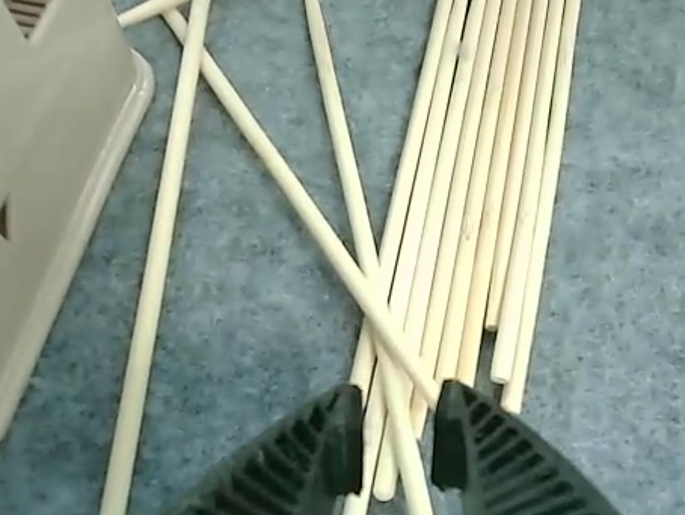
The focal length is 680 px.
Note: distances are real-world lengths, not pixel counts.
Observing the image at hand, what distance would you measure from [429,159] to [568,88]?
5.7 cm

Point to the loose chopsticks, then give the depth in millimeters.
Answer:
[482, 163], 211 millimeters

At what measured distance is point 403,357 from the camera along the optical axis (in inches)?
7.11

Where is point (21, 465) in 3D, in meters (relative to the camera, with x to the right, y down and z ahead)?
(-0.079, 0.051, 0.177)

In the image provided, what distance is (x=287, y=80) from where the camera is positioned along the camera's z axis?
23.0 centimetres

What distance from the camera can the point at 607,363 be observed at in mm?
184

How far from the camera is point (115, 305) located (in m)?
0.195

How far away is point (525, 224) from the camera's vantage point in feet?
0.654

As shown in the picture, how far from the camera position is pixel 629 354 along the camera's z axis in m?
0.185

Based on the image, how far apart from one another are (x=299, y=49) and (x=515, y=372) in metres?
0.132

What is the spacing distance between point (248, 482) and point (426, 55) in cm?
17.3

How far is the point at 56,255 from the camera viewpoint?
0.644 ft

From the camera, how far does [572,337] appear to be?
188mm

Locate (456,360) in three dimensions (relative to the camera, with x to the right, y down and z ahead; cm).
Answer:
(3.1, 2.8, 18.2)

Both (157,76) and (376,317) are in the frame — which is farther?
(157,76)

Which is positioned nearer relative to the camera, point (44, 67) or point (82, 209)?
point (44, 67)

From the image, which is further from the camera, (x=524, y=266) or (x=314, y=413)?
(x=524, y=266)

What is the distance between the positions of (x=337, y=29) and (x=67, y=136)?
0.324 feet
